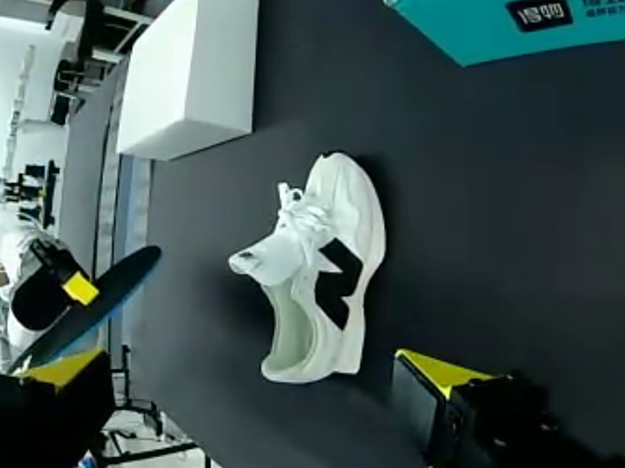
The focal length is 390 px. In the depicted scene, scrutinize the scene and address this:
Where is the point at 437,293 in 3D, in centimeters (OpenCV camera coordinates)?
(14.3, 6.8, 42.6)

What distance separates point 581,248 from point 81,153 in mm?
2187

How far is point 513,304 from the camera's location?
361 mm

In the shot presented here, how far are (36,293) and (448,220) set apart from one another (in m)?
0.497

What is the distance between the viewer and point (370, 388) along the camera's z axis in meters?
0.480

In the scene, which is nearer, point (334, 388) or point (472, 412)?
point (472, 412)

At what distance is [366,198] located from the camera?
46.9cm

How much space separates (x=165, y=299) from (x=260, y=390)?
1.352 ft

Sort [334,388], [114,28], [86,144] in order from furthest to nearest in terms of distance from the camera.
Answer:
[114,28] → [86,144] → [334,388]

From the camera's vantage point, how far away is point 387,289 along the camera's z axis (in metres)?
0.476

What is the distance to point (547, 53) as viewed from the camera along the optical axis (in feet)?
1.082

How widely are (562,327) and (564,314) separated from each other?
13 mm

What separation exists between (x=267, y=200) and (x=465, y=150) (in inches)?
13.69

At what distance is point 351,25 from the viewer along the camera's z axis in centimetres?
52.8

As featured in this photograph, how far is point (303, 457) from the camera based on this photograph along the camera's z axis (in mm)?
550

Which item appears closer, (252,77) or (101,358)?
(101,358)

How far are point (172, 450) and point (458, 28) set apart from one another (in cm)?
231.0

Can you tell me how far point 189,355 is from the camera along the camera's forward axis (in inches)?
32.22

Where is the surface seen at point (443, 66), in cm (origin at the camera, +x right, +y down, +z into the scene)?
(16.4, -19.8, 42.6)

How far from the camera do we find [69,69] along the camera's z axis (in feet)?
9.600

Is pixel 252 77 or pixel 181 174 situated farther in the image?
pixel 181 174

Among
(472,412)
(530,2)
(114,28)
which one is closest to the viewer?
(472,412)

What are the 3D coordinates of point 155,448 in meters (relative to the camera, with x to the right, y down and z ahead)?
(-1.218, 1.800, 2.698)
